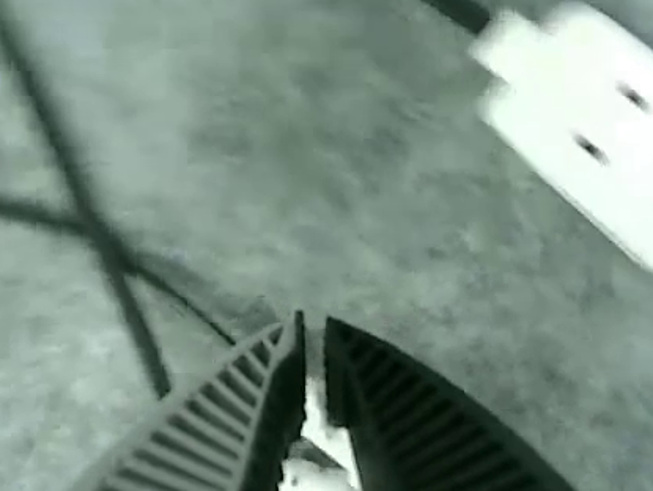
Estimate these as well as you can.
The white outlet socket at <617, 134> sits 12.7 centimeters from the camera.
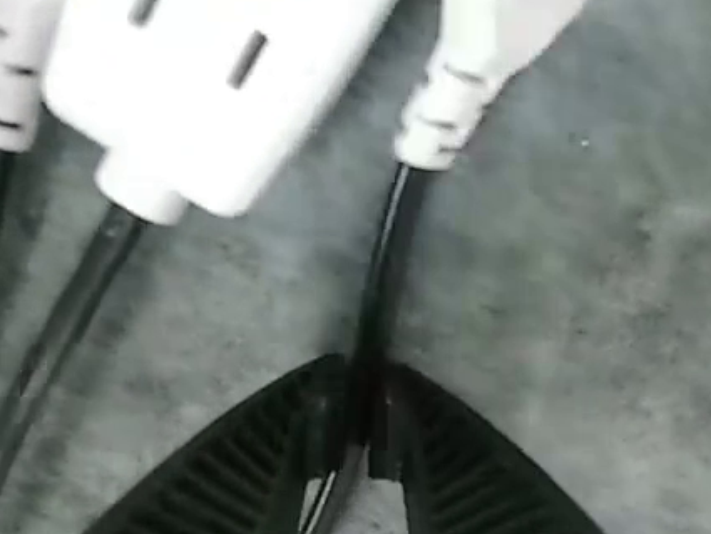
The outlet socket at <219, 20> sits 9.4 centimeters from the camera.
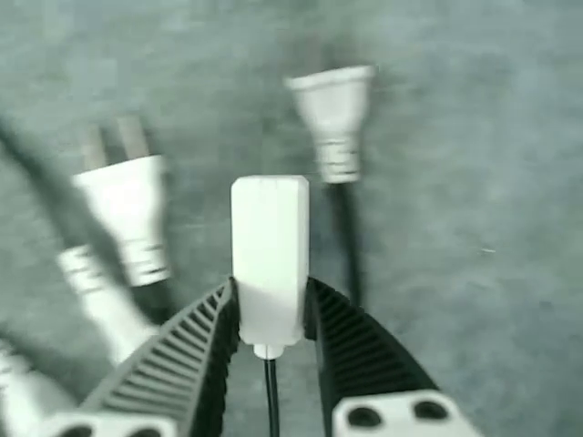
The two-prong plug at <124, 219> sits 13.0 centimeters from the camera.
